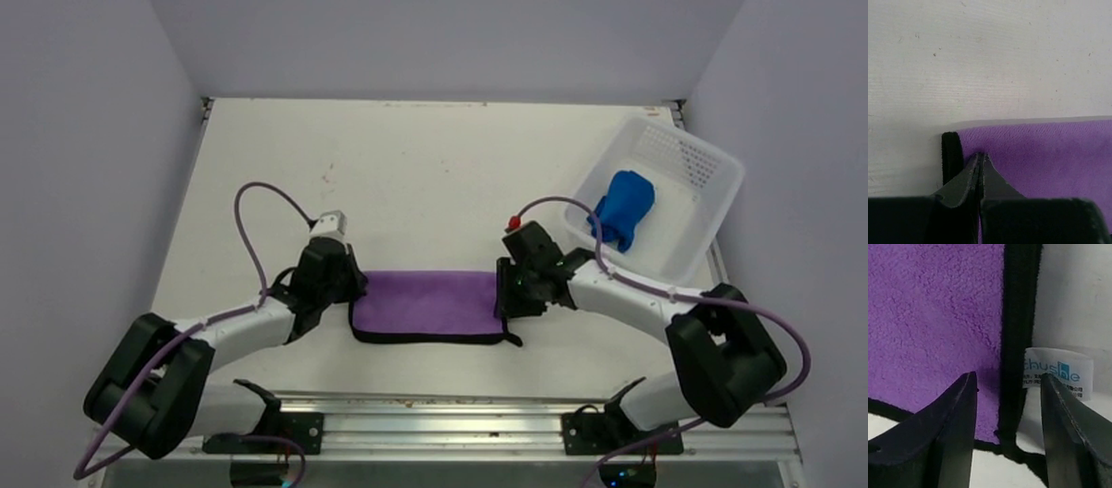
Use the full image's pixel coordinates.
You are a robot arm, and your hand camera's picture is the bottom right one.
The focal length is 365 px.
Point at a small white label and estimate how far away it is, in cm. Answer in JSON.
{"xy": [1064, 368], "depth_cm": 14.9}
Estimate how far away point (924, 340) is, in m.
0.16
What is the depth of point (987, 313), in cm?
13.8
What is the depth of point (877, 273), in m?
0.14
